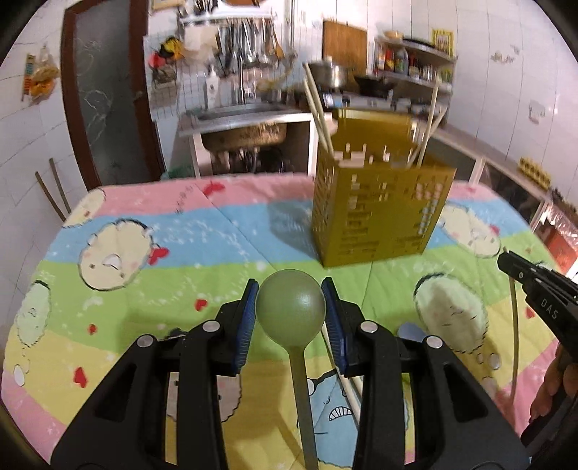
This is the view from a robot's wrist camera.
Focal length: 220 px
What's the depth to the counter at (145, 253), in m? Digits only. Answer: 0.258
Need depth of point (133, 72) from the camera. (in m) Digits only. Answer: 0.848
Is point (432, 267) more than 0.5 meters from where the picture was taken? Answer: No.
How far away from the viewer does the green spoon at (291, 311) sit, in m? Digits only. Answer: 0.099
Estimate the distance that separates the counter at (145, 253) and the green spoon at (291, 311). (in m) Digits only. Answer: 0.253
